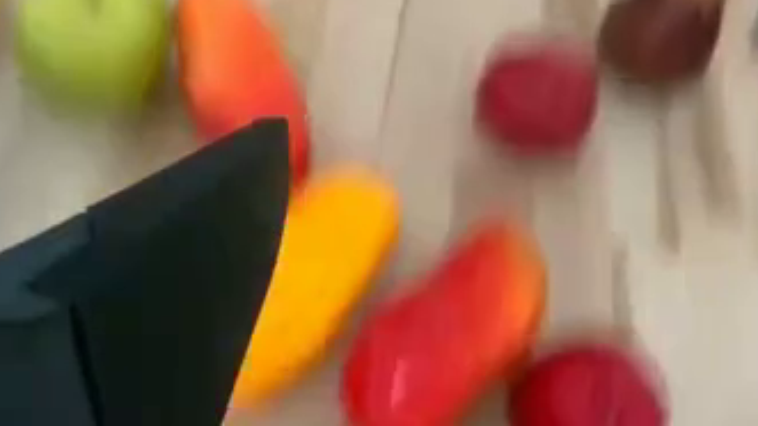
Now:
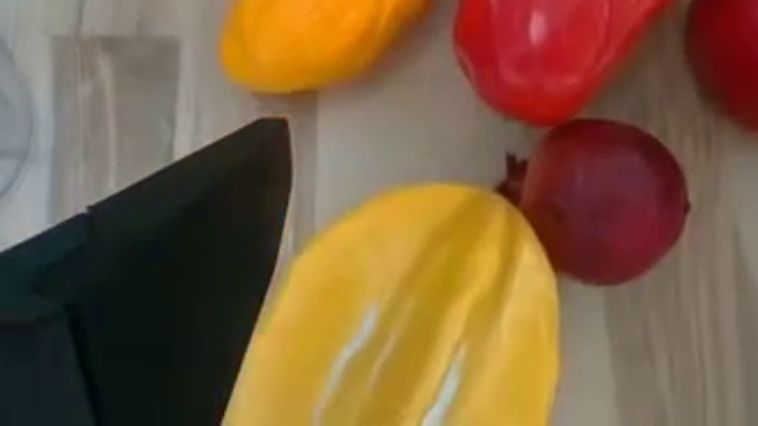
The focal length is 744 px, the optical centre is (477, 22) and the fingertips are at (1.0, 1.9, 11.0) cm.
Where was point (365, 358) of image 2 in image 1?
out of view
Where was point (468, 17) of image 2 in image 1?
[351, 378]
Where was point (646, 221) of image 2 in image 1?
out of view
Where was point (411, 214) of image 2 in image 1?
out of view
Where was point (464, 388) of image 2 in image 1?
out of view
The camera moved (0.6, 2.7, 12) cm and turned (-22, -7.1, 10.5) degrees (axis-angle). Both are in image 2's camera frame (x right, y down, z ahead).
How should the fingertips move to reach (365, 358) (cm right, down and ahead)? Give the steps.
Match in image 1: out of view, so can't triangulate
Depth by eye: about 17.8 cm
Right of the camera = (x - centre x) * depth / focal length = (365 - 477) * 17.8 / 744 = -2.7 cm
Down from the camera = (y - centre y) * depth / focal length = (358 - 22) * 17.8 / 744 = 8.0 cm
Offset = (right, down, depth) - fingertips = (-2.7, 8.0, 17.8) - (1.0, 1.9, 11.0) = (-3.7, 6.1, 6.8) cm
Between the fingers? no
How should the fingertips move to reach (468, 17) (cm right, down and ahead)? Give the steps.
Match in image 1: (351, 378)
Lens distortion: too large to triangulate
Depth by eye: about 21.6 cm
Right of the camera = (x - centre x) * depth / focal length = (468 - 477) * 21.6 / 744 = -0.3 cm
Down from the camera = (y - centre y) * depth / focal length = (17 - 22) * 21.6 / 744 = -0.1 cm
Offset = (right, down, depth) - fingertips = (-0.3, -0.1, 21.6) - (1.0, 1.9, 11.0) = (-1.3, -2.0, 10.6) cm
Between the fingers? no
